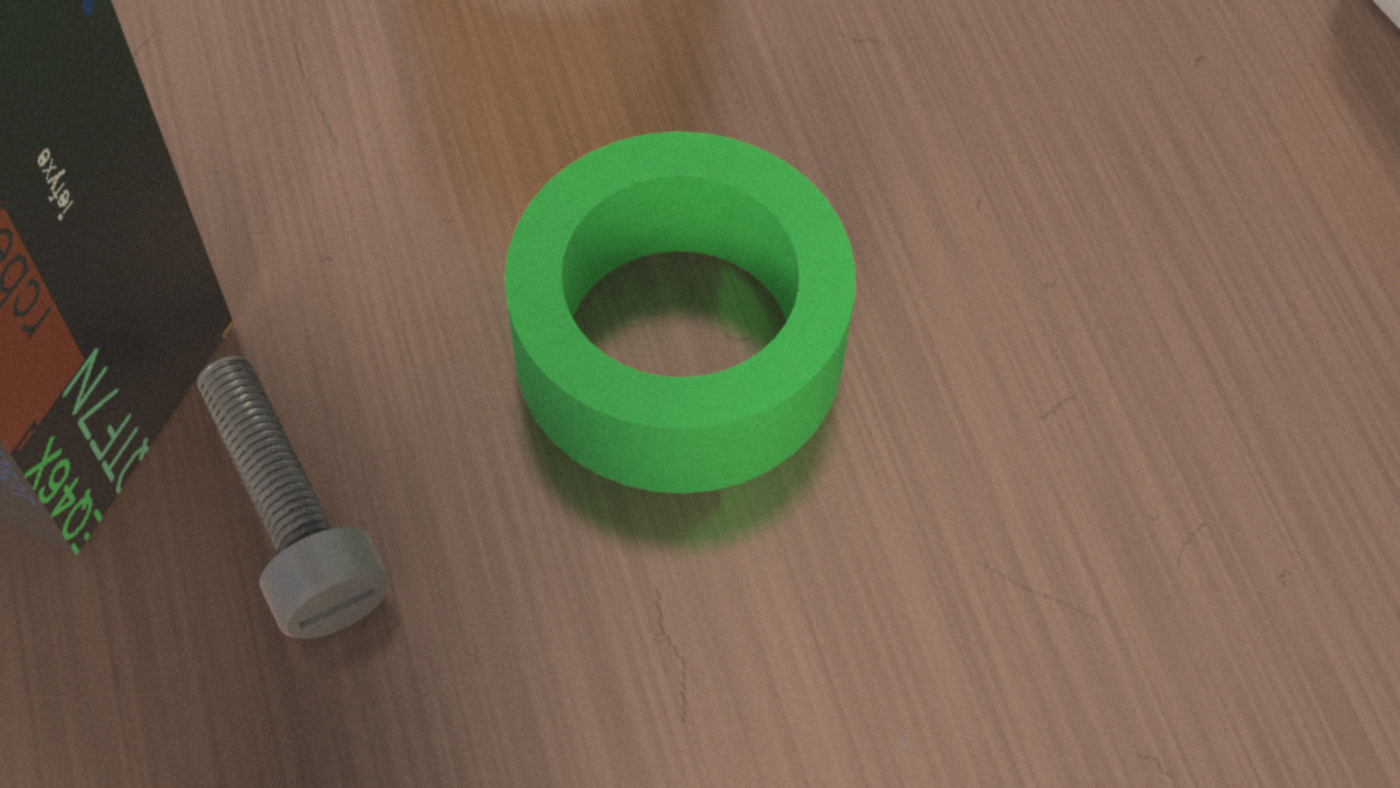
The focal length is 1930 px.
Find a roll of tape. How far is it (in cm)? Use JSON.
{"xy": [686, 214], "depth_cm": 27.5}
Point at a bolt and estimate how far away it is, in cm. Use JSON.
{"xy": [312, 554], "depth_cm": 24.3}
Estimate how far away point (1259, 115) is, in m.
0.30
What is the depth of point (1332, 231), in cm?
28.7
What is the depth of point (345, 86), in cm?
29.7
